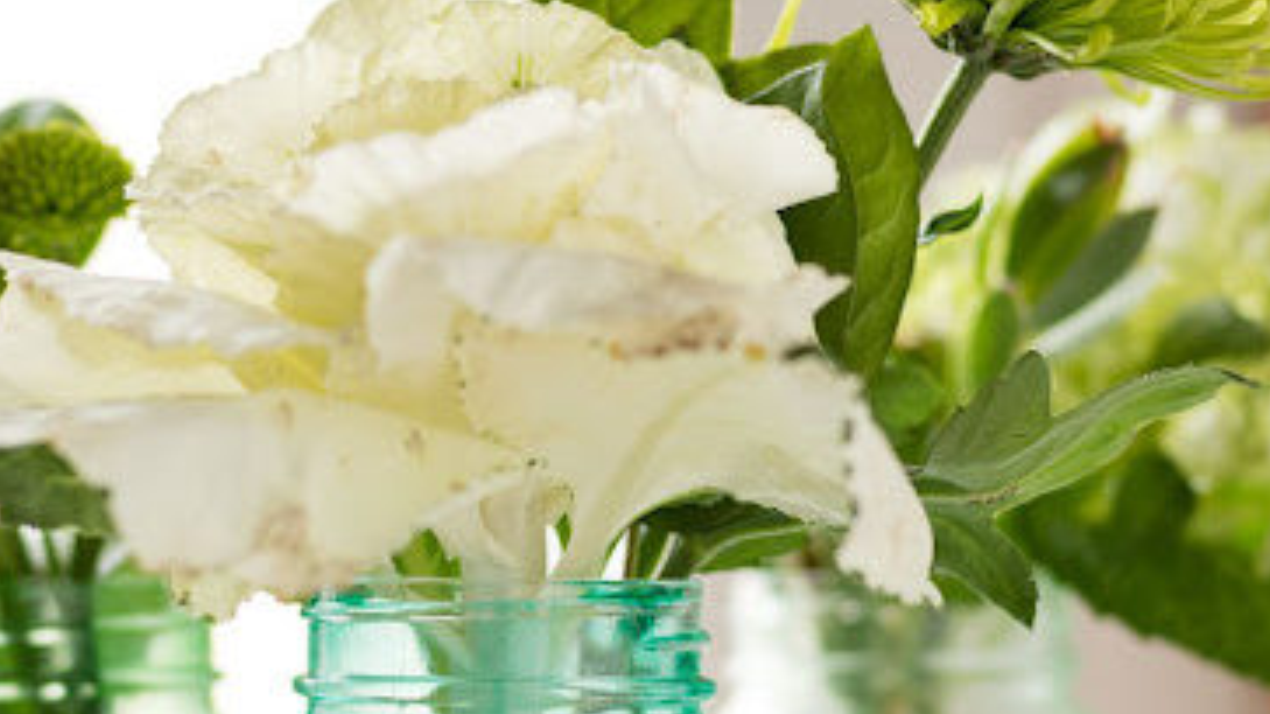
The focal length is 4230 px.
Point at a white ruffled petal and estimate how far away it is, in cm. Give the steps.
Pixel: (274, 484)
Opposite edges: (75, 467), (526, 474)
Size in pixels = √((526 - 75)² + (474 - 467)²) = 451 px
True size ≈ 7.2 cm
Depth = focal length × true size / size in pixels = 4230 × 7.2 / 451 = 67.5 cm
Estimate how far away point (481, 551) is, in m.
0.767
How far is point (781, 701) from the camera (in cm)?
97.4
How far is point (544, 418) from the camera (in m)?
0.710
